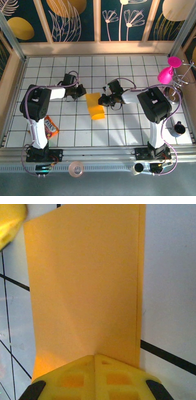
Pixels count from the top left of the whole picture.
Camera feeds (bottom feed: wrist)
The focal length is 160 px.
Input: From the fingertips, how would one move along the gripper's axes to arrive at the folded paper at (83, 285) (centimeters)?
Output: left by 0.6 centimetres, up by 4.2 centimetres and forward by 1.4 centimetres
